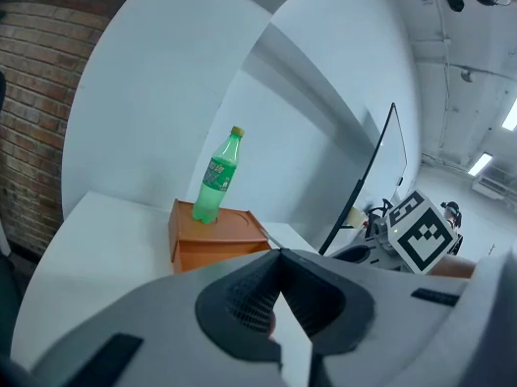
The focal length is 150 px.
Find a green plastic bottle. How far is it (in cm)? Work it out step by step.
Position in the image: (218, 175)
Opposite edges: (207, 169), (231, 179)
Size in the image = sqrt((231 - 207)**2 + (179 - 169)**2) = 26 px
Real size ~ 5.8 cm
Depth = focal length * real size / size in the image = 150 * 5.8 / 26 = 33.5 cm
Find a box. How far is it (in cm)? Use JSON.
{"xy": [218, 236], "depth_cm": 31.6}
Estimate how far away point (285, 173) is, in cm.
86.1
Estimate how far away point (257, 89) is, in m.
0.593
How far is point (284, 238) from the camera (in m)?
0.600
